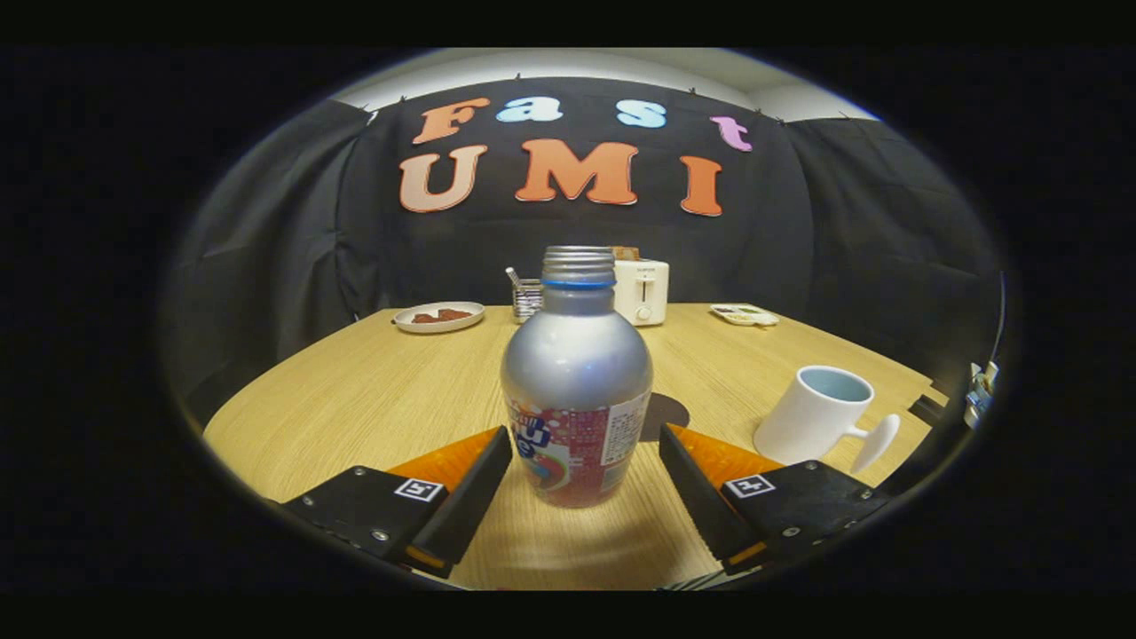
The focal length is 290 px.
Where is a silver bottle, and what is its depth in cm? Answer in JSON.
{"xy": [577, 382], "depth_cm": 10.2}
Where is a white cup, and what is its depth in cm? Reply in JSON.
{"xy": [816, 414], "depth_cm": 12.9}
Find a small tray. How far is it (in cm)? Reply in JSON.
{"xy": [744, 315], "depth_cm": 58.8}
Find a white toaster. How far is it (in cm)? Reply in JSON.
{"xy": [642, 290], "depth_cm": 54.3}
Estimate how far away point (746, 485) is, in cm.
6.9
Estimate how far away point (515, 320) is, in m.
0.579
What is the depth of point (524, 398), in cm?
10.9
